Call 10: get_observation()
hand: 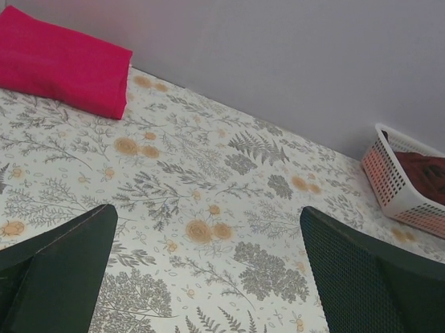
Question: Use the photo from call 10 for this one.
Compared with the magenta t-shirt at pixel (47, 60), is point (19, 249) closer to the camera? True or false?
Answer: true

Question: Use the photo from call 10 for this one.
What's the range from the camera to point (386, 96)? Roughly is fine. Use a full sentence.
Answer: Point (386, 96) appears at a camera distance of 78 cm.

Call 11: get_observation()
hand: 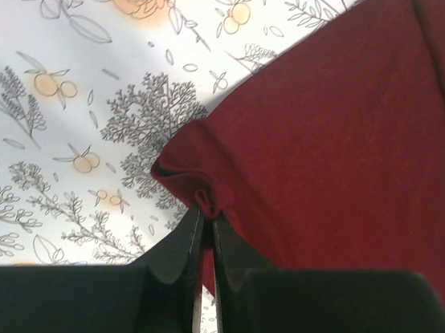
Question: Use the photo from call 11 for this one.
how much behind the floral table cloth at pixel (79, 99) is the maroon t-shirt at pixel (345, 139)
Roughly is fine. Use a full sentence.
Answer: From the camera, the maroon t-shirt at pixel (345, 139) is more distant than the floral table cloth at pixel (79, 99) by 4 cm.

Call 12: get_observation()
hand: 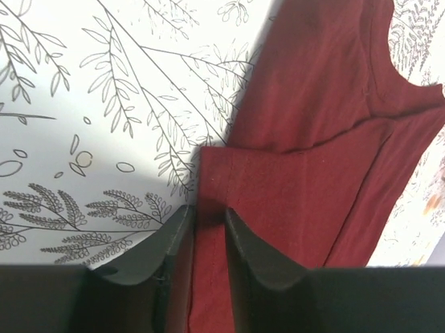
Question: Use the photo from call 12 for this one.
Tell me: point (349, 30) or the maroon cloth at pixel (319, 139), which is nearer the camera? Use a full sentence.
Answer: Measured from the camera, the closer of point (349, 30) and the maroon cloth at pixel (319, 139) is point (349, 30).

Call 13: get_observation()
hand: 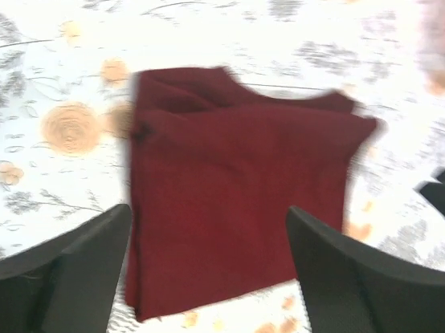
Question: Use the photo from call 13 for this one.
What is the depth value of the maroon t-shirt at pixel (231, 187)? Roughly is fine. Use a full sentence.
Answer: In camera coordinates, the maroon t-shirt at pixel (231, 187) has a depth of 28 cm.

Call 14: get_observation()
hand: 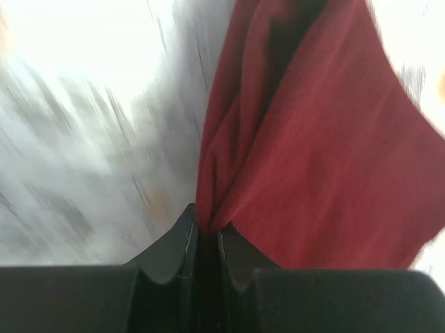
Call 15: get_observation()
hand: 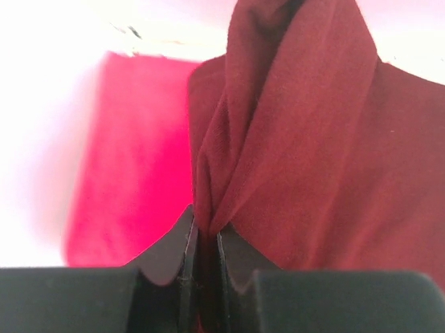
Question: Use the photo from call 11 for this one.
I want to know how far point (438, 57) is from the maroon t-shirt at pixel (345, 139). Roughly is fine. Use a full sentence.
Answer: The distance from point (438, 57) to the maroon t-shirt at pixel (345, 139) is 7 cm.

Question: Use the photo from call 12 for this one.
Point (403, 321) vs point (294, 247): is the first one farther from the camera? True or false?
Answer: false

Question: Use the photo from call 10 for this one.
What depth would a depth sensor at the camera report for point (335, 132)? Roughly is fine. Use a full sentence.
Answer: From the lens, point (335, 132) is about 84 cm away.

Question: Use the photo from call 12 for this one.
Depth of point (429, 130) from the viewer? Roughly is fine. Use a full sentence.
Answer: The depth of point (429, 130) is 28 cm.

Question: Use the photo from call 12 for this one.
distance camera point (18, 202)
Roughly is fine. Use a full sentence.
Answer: The camera sees point (18, 202) at a depth of 10 cm.

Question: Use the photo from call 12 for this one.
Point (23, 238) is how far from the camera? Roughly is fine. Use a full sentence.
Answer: Along the camera's viewing axis, point (23, 238) is 10 cm out.

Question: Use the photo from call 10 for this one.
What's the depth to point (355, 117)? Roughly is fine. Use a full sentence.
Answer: Measured from the camera, point (355, 117) is 81 cm away.

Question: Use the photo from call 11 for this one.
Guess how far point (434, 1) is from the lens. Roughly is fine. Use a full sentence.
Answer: Measured from the camera, point (434, 1) is 18 cm away.

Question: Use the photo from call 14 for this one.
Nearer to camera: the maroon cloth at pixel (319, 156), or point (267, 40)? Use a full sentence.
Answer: Between the maroon cloth at pixel (319, 156) and point (267, 40), the one that comes first in depth is point (267, 40).

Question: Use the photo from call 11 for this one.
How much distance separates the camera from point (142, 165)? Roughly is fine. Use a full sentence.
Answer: The distance between the lens and point (142, 165) is 19 cm.

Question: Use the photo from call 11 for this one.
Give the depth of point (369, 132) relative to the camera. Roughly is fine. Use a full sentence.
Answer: By my estimate, point (369, 132) is 21 cm from the camera.

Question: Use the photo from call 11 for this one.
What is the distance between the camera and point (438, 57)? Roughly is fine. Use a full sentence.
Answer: Along the camera's viewing axis, point (438, 57) is 19 cm out.

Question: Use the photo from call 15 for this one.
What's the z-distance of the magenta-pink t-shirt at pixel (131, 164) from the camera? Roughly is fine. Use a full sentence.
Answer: Relative to the camera, the magenta-pink t-shirt at pixel (131, 164) sits at a depth of 26 cm.

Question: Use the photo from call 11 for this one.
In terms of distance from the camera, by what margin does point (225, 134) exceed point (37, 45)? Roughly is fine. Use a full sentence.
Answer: The front-to-back separation from point (37, 45) back to point (225, 134) is 4 cm.

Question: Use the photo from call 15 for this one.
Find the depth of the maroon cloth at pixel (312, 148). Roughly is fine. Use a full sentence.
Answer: The z-distance from the camera to the maroon cloth at pixel (312, 148) is 16 cm.

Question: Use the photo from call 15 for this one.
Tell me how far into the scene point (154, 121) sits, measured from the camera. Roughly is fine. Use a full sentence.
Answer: Point (154, 121) has a depth from the camera of 26 cm.

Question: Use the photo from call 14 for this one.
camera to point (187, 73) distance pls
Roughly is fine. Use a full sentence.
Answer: The range from the camera to point (187, 73) is 15 cm.

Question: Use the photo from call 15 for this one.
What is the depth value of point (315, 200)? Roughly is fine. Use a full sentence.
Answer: The camera is separated from point (315, 200) by 16 cm.

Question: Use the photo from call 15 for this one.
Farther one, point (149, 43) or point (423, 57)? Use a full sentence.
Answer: Between point (149, 43) and point (423, 57), the more distant from the lens is point (149, 43).

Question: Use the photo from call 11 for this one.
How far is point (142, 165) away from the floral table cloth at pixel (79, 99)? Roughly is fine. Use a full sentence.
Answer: The straight-line distance between point (142, 165) and the floral table cloth at pixel (79, 99) is 5 cm.

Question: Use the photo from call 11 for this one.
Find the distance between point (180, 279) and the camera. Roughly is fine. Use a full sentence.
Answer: By my estimate, point (180, 279) is 7 cm from the camera.

